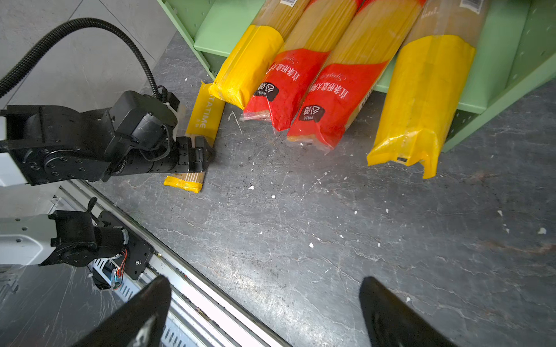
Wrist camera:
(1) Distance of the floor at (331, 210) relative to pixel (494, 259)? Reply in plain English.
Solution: The vector from pixel (494, 259) to the floor at (331, 210) has a length of 23.4 centimeters.
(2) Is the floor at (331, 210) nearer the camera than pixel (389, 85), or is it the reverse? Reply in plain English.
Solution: Comparing how far the floor at (331, 210) and pixel (389, 85) are from the camera, the nearer is pixel (389, 85).
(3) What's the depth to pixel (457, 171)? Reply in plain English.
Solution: The distance from the camera to pixel (457, 171) is 32.7 centimeters.
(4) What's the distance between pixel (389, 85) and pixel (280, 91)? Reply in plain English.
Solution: The direct distance between pixel (389, 85) and pixel (280, 91) works out to 14.6 centimeters.
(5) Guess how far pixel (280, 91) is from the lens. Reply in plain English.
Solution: In this image, the depth of pixel (280, 91) is roughly 26.3 centimeters.
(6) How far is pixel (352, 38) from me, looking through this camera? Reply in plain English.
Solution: Seen from the camera, pixel (352, 38) lies at a depth of 26.6 centimeters.
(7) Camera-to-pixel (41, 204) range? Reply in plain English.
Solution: Measured from the camera, pixel (41, 204) is 56.4 centimeters away.
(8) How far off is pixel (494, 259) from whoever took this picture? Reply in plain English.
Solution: The distance between the lens and pixel (494, 259) is 28.6 centimeters.
